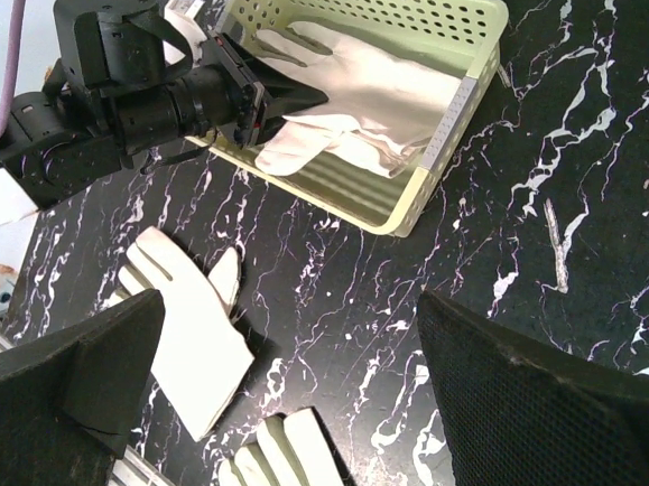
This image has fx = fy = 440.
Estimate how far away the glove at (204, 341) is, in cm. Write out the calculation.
Real size ≈ 22.2 cm
Opposite edges: (167, 237), (227, 403)
Apparent size = √((227 − 167)² + (403 − 237)²) = 177 px
Distance = focal length × real size ÷ apparent size = 440 × 22.2 ÷ 177 = 55.2 cm
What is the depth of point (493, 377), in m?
0.092
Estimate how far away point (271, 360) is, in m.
0.488
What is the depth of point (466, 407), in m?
0.107
